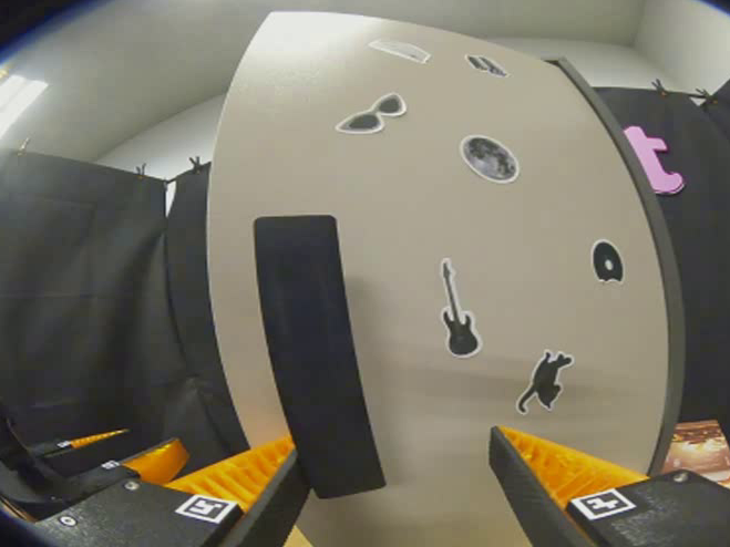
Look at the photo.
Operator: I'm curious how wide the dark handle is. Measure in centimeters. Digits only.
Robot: 3.1
